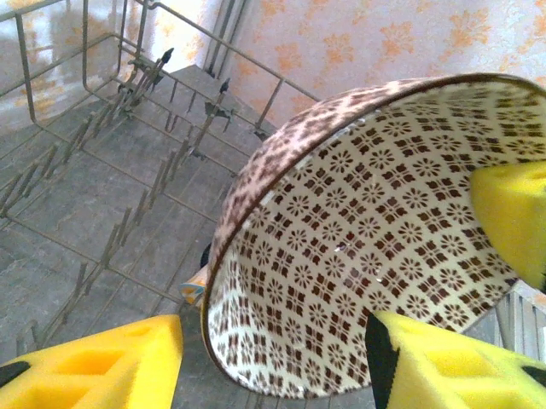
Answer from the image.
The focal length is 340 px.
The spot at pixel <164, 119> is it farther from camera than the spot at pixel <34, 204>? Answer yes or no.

Yes

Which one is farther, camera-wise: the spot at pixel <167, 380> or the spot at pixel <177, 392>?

The spot at pixel <177, 392>

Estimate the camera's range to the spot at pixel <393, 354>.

7.4cm

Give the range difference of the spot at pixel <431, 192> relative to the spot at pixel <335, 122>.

6.1cm

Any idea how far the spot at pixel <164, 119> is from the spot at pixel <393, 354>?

51.1cm

